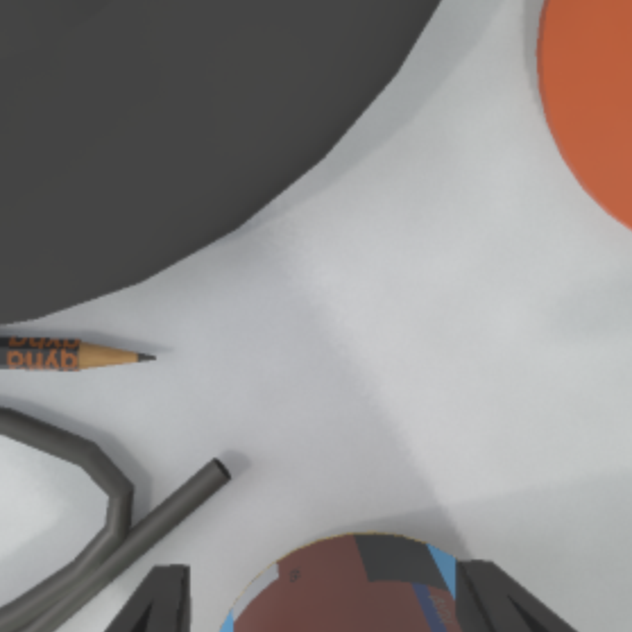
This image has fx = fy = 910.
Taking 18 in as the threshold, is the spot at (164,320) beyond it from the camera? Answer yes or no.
No
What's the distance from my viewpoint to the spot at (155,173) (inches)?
7.4 in
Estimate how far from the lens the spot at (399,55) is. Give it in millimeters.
183 mm
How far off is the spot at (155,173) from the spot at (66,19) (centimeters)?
4.1 cm
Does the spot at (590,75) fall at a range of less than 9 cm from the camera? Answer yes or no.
No
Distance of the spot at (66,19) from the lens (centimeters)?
19.1 cm
